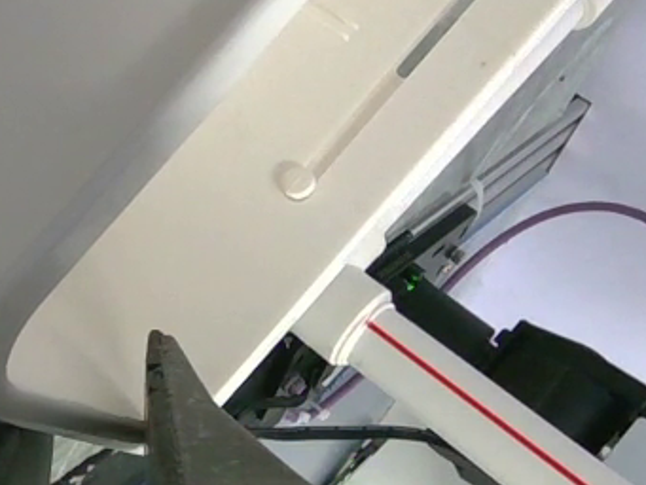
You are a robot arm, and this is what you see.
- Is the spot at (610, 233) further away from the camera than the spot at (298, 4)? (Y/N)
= Y
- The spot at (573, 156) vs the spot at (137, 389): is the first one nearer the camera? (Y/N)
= N
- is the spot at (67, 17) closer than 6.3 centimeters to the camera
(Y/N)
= N
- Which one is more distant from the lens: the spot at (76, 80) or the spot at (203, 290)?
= spot at (203, 290)
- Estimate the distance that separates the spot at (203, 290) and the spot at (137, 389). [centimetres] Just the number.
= 3.4
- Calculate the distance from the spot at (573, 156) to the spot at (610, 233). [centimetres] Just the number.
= 7.3
